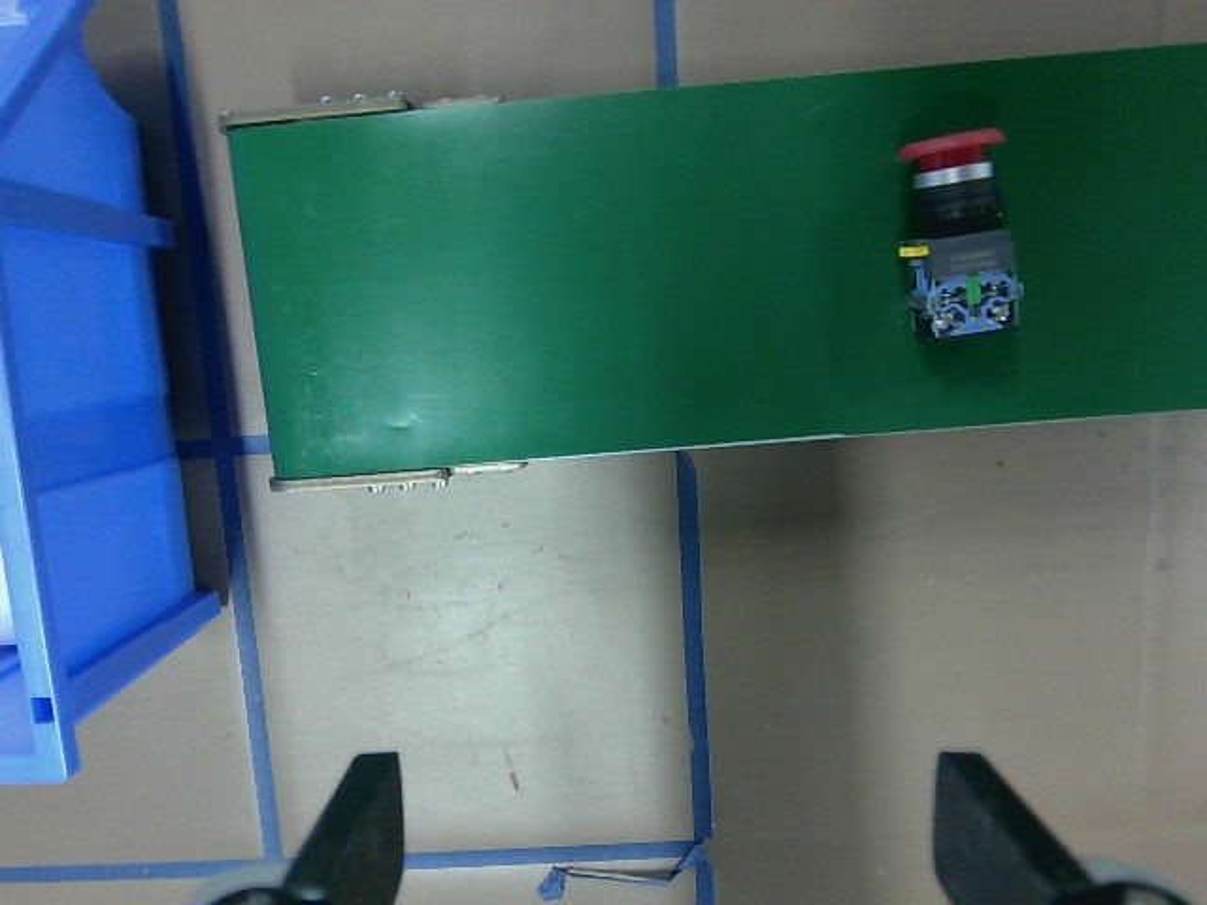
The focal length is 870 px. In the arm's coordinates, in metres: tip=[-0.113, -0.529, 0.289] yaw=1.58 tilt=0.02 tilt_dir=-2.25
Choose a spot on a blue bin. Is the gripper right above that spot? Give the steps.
Blue bin: at (99, 594)
Spot straight below the gripper: (645, 508)
Gap right in the image ≈ -0.237 m
Gap up in the image ≈ -0.019 m
Image right, in the arm's axes = (cos(yaw), sin(yaw)) = (cos(1.58), sin(1.58)) = (-0.009, 1.000)
Image up, in the arm's axes = (-sin(yaw), cos(yaw)) = (-1.000, -0.009)
Move = gap right × image right + gap up × image up = -0.237 × (-0.009, 1.000) + (-0.019) × (-1.000, -0.009) = (0.021, -0.237) m
Target = tip + move = (-0.113, -0.529) + (0.021, -0.237) = (-0.092, -0.766) m
Distance to move = √(0.021² + (-0.237)²) = 0.238 m
Lined up (within 0.02 m)? 0.238 ≥ 0.02, so no
